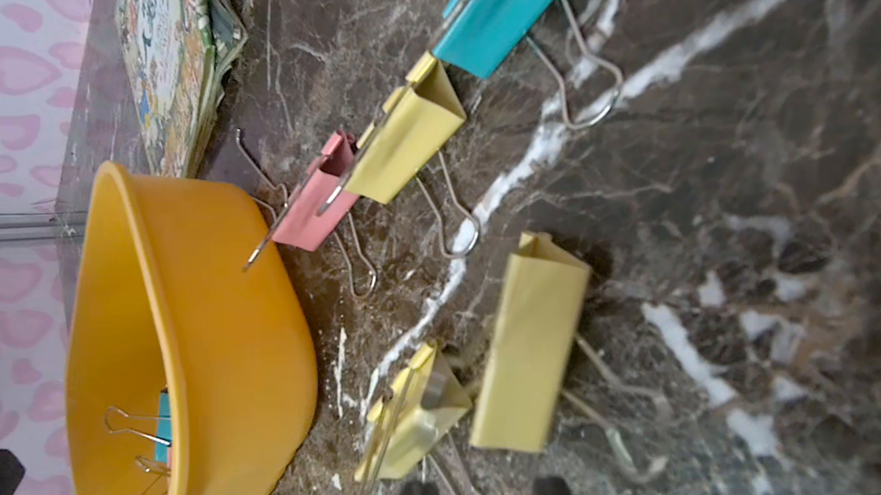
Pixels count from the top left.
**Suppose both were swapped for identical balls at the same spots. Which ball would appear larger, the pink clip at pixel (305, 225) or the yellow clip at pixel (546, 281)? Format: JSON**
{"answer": "the yellow clip"}

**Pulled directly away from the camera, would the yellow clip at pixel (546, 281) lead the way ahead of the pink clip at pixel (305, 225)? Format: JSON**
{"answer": "no"}

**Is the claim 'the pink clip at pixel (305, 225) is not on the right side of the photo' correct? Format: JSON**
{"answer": "yes"}

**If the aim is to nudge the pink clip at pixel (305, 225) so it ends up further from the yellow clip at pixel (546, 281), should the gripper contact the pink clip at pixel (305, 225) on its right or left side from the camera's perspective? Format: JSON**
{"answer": "right"}

